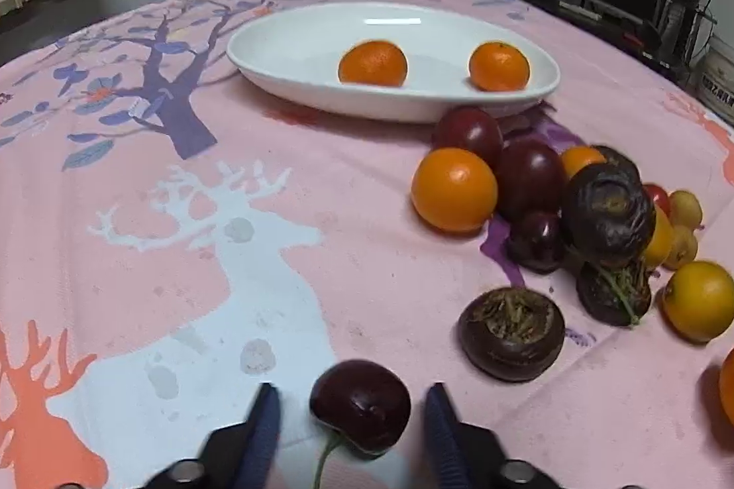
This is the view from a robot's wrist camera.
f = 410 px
### How does the dark cherry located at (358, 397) compare with the white oval dish located at (291, 51) in distance from the camera? Answer farther or closer.
closer

### Can you confirm whether the dark cherry is narrower than 0.07 m?
yes

### In the image, is the white oval dish located at (291, 51) up or down from the dark cherry?
up

